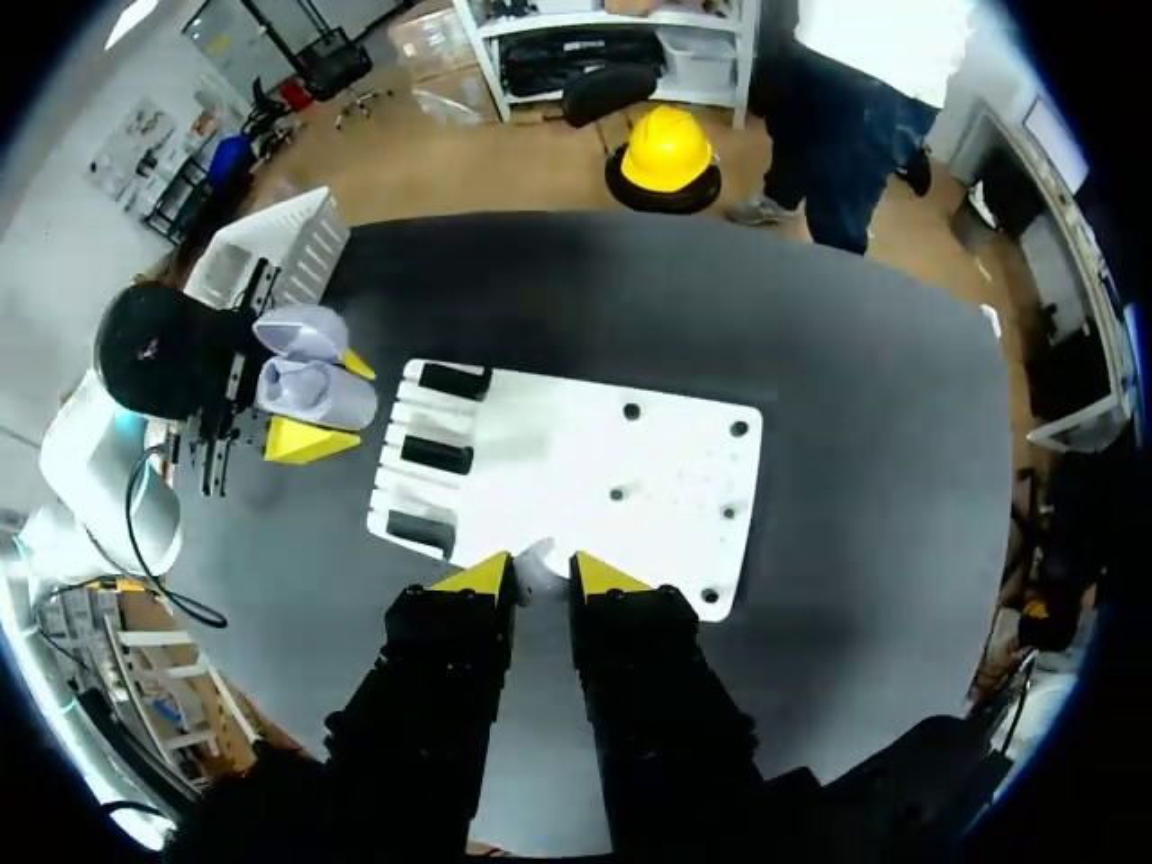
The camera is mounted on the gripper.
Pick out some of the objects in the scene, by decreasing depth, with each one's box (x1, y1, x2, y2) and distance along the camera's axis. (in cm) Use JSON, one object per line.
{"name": "yellow hard hat", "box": [621, 106, 713, 193], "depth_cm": 71.4}
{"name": "white plastic basket", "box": [185, 187, 349, 308], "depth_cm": 32.7}
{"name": "white plastic board", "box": [367, 360, 761, 621], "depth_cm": 25.9}

